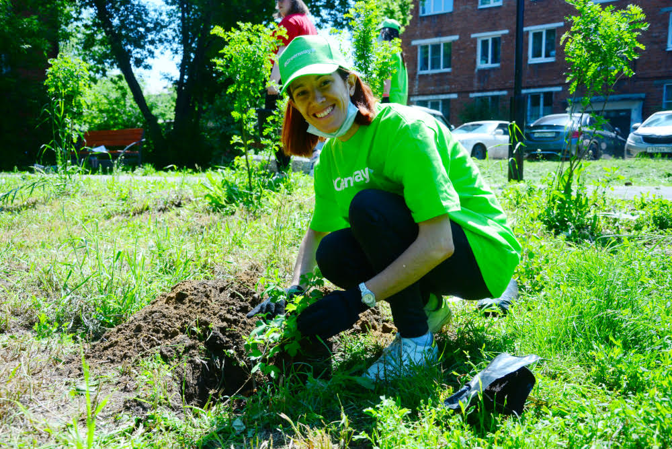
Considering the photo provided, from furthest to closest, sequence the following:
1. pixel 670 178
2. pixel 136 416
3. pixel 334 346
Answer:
pixel 670 178
pixel 334 346
pixel 136 416

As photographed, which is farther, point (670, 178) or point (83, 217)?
point (670, 178)

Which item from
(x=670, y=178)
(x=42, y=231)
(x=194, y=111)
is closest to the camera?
(x=42, y=231)

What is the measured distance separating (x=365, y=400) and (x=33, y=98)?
591 inches

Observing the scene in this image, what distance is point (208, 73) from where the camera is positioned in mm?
17656

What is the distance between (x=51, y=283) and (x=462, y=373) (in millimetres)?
2193

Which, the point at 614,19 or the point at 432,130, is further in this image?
the point at 614,19

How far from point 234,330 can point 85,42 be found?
2032cm

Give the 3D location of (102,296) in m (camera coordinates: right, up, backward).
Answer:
(-1.17, -0.36, -2.55)

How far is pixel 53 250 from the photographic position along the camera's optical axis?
3.16 metres

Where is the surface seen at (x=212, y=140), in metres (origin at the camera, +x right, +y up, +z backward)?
(-3.74, 2.53, -15.31)

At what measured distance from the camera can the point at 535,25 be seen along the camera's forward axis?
22.9m

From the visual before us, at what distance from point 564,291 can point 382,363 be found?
1128 mm

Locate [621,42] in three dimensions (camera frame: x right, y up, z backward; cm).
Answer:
(219, 139, -390)

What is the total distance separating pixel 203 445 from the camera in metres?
1.76

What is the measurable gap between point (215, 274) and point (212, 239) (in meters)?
0.47

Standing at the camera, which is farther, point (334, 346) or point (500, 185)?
point (500, 185)

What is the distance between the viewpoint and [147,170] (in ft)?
27.0

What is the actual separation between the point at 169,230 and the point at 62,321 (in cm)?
126

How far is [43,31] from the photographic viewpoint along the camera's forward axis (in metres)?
14.3

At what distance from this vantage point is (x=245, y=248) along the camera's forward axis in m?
3.36

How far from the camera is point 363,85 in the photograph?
2.15 metres

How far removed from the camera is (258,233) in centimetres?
369
